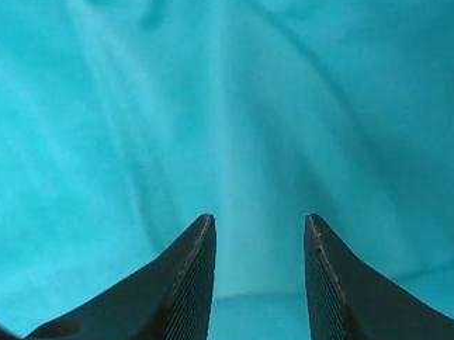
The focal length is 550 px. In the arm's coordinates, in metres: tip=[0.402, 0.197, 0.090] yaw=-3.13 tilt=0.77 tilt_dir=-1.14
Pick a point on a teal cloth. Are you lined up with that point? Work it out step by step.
Teal cloth: at (101, 28)
Going straight down, the gripper lands at: (328, 172)
Error right in the picture: about -0.101 m
Error up in the picture: about 0.057 m
Picture right, in the arm's axes = (cos(yaw), sin(yaw)) = (cos(-3.13), sin(-3.13)) = (-1.000, -0.012)
Picture up, in the arm's axes = (-sin(yaw), cos(yaw)) = (0.012, -1.000)
Move = error right * picture right + error up * picture up = -0.101 * (-1.000, -0.012) + 0.057 * (0.012, -1.000) = (0.102, -0.056) m
Goal = tip + move = (0.402, 0.197) + (0.102, -0.056) = (0.504, 0.141) m
Length of the move = sqrt(0.102^2 + (-0.056)^2) = 0.116 m
Lined up (within 0.02 m)? 0.116 >= 0.02, so no
